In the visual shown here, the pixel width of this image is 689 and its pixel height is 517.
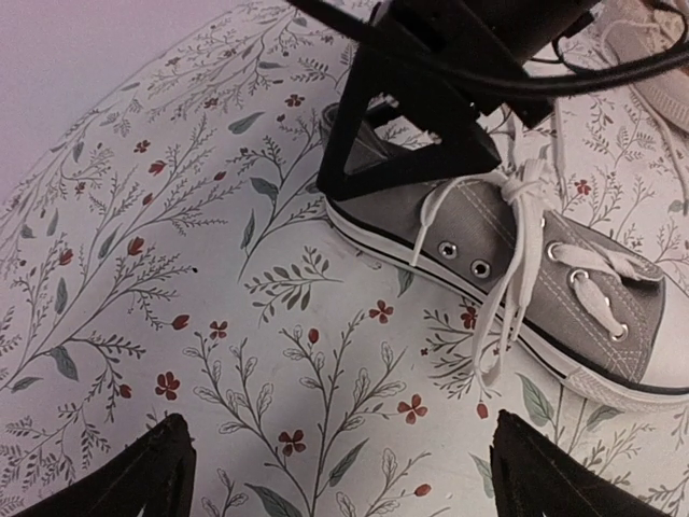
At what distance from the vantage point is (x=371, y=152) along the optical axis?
0.173m

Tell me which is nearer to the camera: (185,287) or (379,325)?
(379,325)

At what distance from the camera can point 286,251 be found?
0.721ft

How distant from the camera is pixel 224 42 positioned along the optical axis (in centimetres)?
36.0

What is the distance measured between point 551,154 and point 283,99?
8.69 inches

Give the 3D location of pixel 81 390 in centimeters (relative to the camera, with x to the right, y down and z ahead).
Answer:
(-16.9, 8.9, 18.6)

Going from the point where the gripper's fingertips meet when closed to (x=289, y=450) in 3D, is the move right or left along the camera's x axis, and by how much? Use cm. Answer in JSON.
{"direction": "left", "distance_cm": 2.7}

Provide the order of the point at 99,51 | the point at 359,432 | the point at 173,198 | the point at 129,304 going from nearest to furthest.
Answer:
1. the point at 359,432
2. the point at 129,304
3. the point at 173,198
4. the point at 99,51

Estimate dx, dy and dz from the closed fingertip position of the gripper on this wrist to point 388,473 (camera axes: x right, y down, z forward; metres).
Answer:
(0.022, 0.055, 0.062)

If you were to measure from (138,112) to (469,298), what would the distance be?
1.133 feet

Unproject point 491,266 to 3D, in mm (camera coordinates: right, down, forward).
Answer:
(66, 6, 153)

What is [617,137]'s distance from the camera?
0.796ft

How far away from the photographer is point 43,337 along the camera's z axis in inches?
8.11

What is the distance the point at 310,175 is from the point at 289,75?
12.8 centimetres

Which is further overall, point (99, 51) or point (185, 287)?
point (99, 51)

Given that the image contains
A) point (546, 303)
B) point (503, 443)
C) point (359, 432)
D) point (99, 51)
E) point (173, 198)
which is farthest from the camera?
point (99, 51)

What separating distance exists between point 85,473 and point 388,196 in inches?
9.58

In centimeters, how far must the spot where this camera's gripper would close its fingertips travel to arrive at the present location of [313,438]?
8.5

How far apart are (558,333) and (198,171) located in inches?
10.11

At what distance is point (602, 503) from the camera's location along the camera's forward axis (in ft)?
0.153

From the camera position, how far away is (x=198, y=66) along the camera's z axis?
0.340 meters

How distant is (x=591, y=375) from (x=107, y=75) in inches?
19.99

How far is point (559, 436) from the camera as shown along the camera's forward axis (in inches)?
5.96

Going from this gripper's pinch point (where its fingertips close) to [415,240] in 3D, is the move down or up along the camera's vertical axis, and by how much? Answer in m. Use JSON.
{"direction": "up", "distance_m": 0.058}

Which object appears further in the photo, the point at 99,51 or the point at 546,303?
the point at 99,51

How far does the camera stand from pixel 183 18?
14.44 inches

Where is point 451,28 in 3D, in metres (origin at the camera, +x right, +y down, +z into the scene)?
(0.034, -0.069, 0.096)
